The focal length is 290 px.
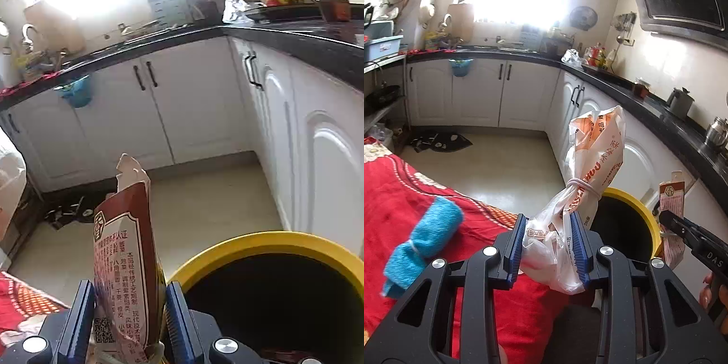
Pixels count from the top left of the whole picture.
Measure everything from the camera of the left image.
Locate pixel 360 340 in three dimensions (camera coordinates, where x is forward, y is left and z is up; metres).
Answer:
(0.238, -0.203, -0.158)

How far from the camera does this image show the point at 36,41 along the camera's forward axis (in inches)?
59.39

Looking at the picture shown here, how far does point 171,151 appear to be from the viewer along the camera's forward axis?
151.6 centimetres

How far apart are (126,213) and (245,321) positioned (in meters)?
0.37

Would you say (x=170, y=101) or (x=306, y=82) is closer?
(x=306, y=82)

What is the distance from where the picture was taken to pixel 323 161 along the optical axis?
0.43 metres

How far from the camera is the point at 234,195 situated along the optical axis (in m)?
1.35

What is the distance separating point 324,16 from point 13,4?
77.92 inches

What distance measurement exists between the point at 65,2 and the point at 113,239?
2082 mm

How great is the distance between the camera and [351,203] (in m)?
0.34

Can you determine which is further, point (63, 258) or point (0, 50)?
point (0, 50)

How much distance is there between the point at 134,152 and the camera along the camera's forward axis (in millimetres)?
1525

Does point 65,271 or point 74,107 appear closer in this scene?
point 65,271

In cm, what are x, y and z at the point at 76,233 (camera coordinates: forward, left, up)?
(140.0, 53.7, -25.7)

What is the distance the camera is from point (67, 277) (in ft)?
3.71

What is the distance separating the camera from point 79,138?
58.27 inches

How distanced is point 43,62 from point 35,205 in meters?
0.94
